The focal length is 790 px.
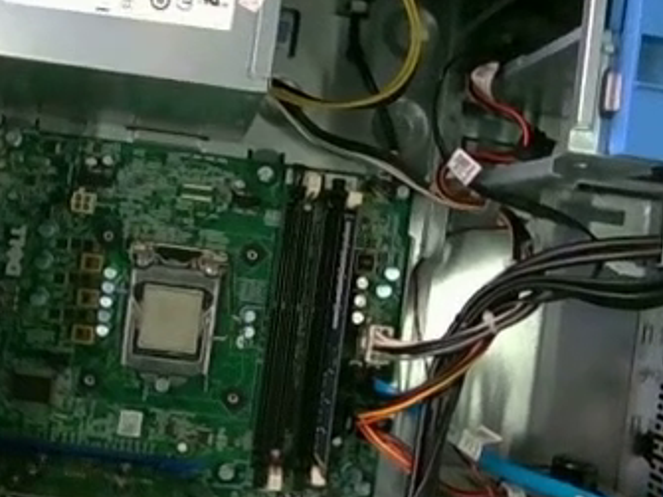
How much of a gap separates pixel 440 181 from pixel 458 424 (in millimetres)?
138

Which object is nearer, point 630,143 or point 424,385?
point 630,143

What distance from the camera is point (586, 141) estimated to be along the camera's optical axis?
280 mm

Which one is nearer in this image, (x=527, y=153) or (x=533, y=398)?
(x=527, y=153)

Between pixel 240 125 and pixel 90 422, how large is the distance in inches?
6.79

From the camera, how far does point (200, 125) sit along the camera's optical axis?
360 mm

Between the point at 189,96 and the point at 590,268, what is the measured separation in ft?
0.626

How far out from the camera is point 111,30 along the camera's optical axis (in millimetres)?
255

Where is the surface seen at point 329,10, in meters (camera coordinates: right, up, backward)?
(-0.001, 0.128, -0.421)

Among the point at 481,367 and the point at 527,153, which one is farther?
the point at 481,367

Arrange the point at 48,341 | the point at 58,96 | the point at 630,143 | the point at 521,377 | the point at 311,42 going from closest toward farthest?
1. the point at 630,143
2. the point at 58,96
3. the point at 48,341
4. the point at 311,42
5. the point at 521,377

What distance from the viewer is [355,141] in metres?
0.423

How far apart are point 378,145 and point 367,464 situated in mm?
168

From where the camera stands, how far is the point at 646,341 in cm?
46.0

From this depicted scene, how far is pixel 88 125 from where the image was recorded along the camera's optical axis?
1.297ft

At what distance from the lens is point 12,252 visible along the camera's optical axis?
1.257 feet

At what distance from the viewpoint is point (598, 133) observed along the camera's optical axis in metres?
0.281

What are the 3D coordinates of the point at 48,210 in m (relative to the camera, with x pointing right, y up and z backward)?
(-0.145, 0.019, -0.386)

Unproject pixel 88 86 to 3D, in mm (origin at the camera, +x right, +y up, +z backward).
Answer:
(-93, 62, -289)

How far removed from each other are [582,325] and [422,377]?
10.6cm

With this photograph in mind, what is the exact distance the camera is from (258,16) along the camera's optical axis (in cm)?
26.4

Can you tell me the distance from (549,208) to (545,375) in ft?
0.426

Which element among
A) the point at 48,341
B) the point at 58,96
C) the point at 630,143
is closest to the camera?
the point at 630,143
